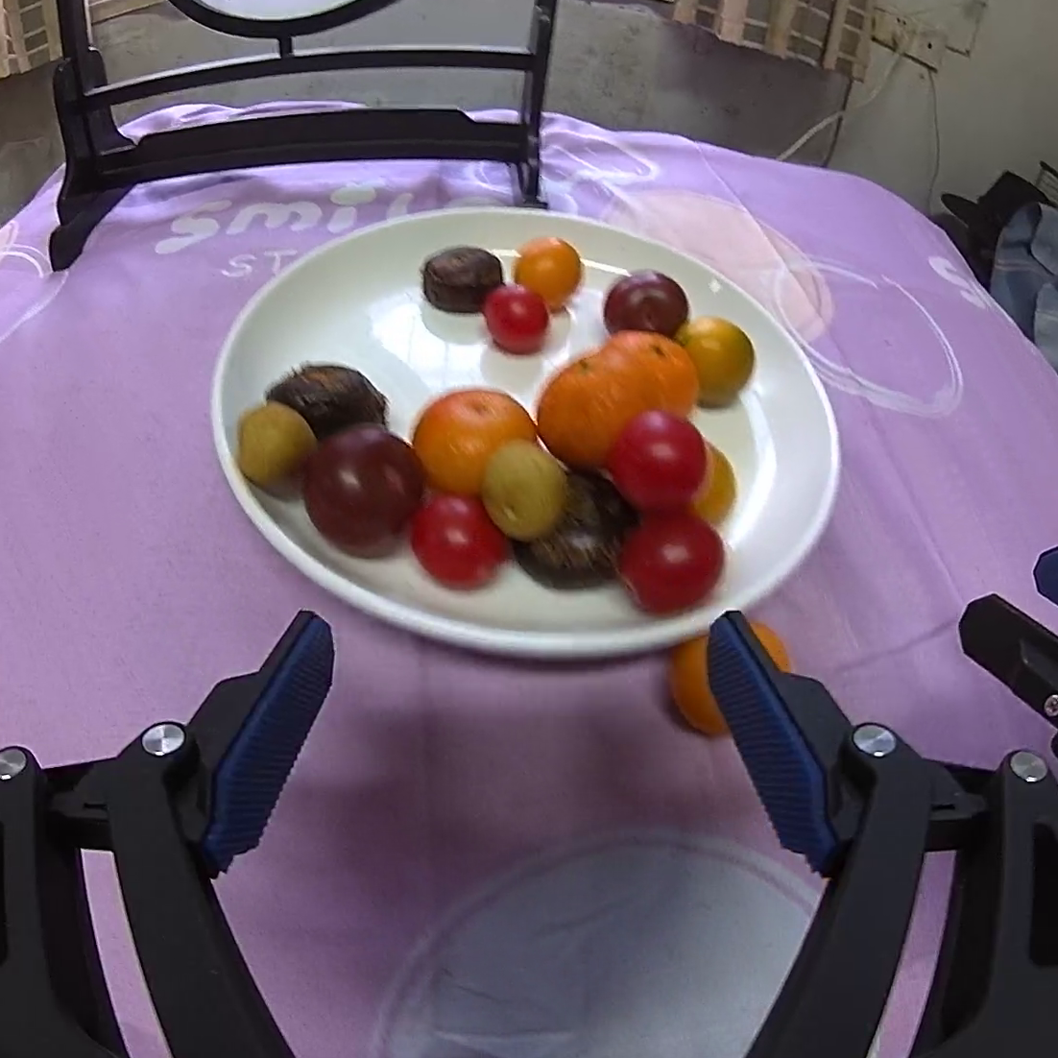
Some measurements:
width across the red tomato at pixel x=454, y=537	2.5 cm
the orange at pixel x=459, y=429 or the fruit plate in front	the orange
